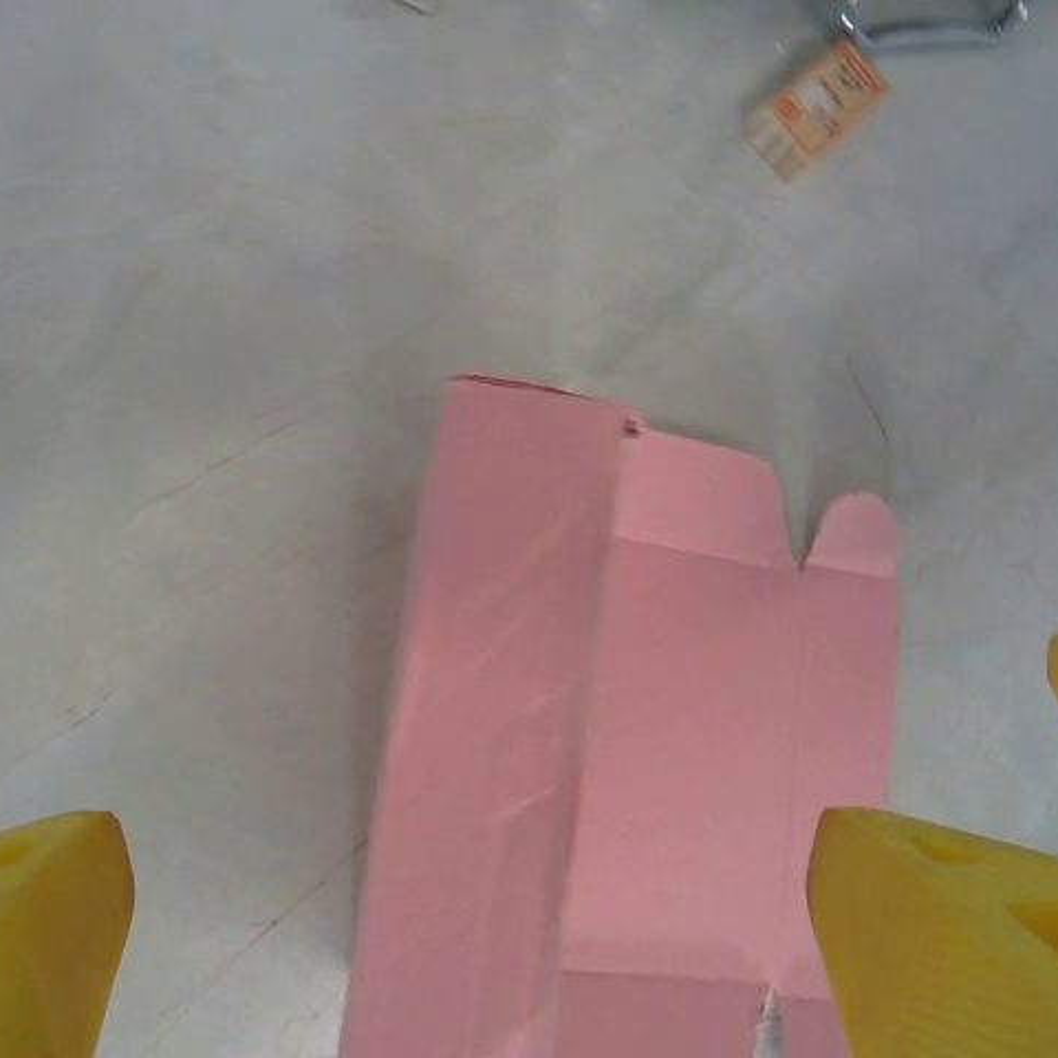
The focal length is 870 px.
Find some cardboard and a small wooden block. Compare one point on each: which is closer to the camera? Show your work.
Cardboard: at (638, 699), depth ≈ 29.1 cm
Small wooden block: at (838, 89), depth ≈ 34.1 cm
Depths: 29.1 < 34.1
Closer to the camera: cardboard
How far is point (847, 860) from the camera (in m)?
0.09
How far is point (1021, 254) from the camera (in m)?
0.37
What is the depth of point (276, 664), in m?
0.26
